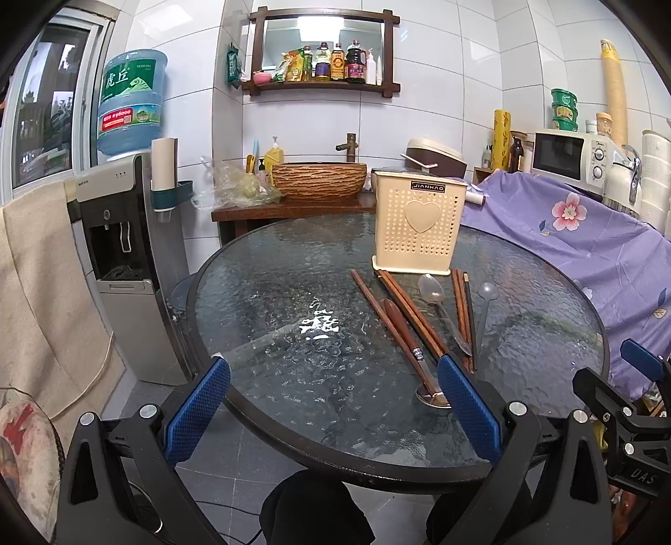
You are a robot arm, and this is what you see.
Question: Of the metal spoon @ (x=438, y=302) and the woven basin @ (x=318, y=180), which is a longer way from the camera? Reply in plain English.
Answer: The woven basin.

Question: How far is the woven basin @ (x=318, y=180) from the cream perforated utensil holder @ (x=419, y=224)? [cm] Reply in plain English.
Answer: About 57.0 centimetres, straight-line.

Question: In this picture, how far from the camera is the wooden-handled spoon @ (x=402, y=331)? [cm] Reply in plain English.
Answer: It's roughly 26.3 centimetres from the lens.

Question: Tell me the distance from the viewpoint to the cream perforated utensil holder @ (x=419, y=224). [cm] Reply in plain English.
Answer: Estimated at 37.2 centimetres.

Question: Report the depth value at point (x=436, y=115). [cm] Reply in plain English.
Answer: The camera is 109.3 centimetres from point (x=436, y=115).

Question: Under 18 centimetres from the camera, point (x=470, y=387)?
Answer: yep

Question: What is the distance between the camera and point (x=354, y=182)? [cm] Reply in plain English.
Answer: 90.3 centimetres.

